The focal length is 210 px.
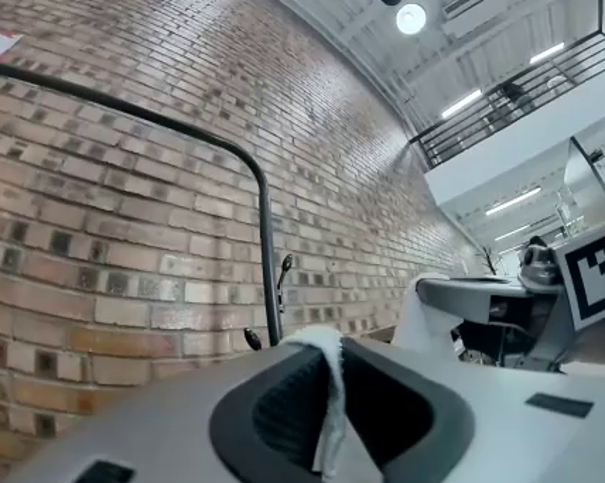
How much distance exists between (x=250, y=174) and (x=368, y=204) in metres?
0.777

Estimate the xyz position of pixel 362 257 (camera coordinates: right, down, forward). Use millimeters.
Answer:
(287, 80, 994)

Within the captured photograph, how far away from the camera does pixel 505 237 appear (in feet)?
16.701

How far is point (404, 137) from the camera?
3.242 m

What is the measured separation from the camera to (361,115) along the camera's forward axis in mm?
1946

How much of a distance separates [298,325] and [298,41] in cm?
259.6

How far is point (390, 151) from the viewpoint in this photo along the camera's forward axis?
2.127 meters

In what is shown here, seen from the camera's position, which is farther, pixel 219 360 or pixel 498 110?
pixel 498 110

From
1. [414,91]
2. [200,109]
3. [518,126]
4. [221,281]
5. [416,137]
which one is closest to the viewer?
[221,281]

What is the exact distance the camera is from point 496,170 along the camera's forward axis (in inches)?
84.66

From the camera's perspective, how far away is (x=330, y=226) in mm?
919

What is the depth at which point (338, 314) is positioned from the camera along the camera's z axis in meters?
0.766

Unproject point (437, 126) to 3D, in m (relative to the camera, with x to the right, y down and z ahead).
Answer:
(2.402, -2.098, 3.060)

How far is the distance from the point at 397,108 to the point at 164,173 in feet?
17.376

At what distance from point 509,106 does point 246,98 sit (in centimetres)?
398.6

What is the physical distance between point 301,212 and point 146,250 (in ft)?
1.793

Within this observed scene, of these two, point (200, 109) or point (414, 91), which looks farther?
point (414, 91)

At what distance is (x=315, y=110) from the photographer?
127.0cm

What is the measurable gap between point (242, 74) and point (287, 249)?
3.069 ft

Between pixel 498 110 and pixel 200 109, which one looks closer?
pixel 200 109

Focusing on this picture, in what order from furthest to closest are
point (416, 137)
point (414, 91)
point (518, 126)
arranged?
point (414, 91), point (416, 137), point (518, 126)

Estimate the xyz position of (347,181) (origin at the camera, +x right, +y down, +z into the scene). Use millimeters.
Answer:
(252, -347, 1172)

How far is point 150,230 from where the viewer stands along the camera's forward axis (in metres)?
0.472
